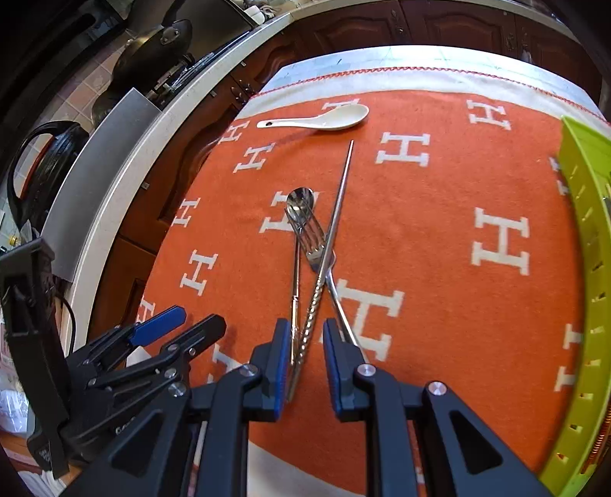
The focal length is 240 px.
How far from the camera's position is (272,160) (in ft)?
0.820

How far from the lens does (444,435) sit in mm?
40

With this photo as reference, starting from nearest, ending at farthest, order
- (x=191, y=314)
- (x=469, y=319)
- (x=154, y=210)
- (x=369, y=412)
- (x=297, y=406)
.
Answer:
(x=369, y=412) → (x=469, y=319) → (x=297, y=406) → (x=191, y=314) → (x=154, y=210)

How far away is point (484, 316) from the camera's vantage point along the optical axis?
0.354 ft

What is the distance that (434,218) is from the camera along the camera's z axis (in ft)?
0.483

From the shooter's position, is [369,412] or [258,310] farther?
[258,310]

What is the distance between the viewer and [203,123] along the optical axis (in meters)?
0.388

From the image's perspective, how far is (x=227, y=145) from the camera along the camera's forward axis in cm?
31.9

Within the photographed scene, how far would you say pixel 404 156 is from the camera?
179mm

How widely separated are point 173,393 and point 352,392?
0.063m

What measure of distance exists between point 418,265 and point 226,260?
16.7 centimetres

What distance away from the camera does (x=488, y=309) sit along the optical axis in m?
0.108

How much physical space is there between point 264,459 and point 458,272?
0.627ft

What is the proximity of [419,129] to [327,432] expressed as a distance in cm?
25.9

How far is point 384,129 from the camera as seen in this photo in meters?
0.201

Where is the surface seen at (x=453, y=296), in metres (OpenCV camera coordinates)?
(0.091, 0.028, 0.122)

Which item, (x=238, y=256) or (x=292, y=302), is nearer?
(x=292, y=302)

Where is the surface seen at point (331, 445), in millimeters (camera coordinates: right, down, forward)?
(17, 126, 111)

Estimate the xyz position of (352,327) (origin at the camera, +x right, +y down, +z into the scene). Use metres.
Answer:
(0.030, 0.050, 0.142)

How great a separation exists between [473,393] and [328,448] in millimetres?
98

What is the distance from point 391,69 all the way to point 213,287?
0.362 metres

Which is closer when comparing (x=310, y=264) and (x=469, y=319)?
(x=469, y=319)

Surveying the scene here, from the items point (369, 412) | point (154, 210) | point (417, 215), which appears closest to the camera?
point (369, 412)
